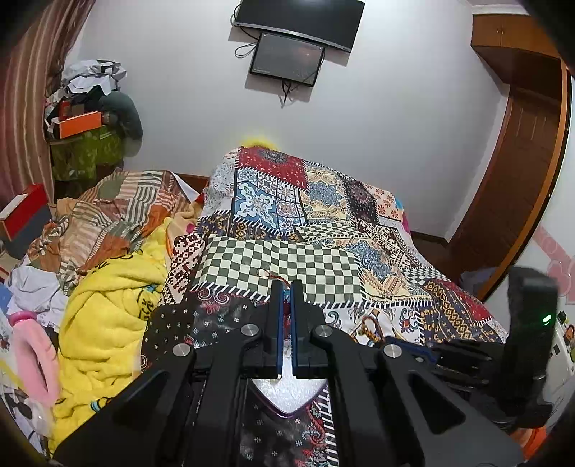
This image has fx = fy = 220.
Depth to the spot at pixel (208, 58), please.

approx. 99.8 centimetres

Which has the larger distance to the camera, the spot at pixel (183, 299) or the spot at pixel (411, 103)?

the spot at pixel (411, 103)

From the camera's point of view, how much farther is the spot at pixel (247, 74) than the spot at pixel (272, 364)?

approx. 103.8 centimetres

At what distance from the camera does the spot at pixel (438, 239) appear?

approx. 206.2 centimetres

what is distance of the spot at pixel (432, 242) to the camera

approx. 205.8 centimetres

